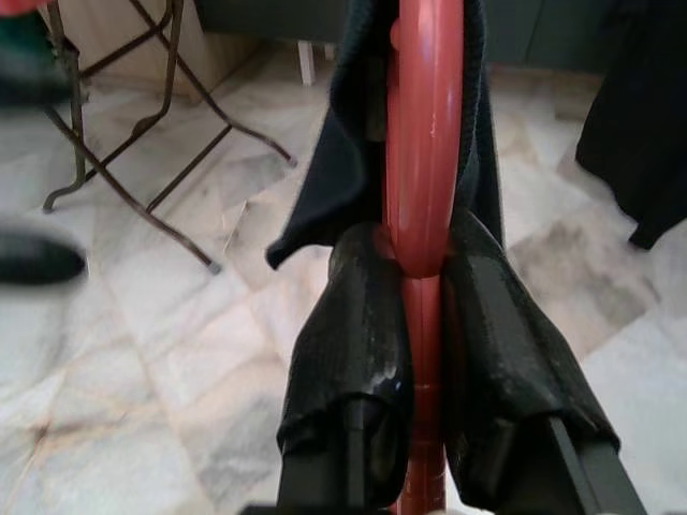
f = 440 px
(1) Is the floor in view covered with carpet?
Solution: No, it's marble-like tile.
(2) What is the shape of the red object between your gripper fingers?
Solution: Long, narrow and rounded
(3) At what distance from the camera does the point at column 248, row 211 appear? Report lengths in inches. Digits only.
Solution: 47.5
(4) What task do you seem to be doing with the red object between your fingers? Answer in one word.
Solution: Grasping
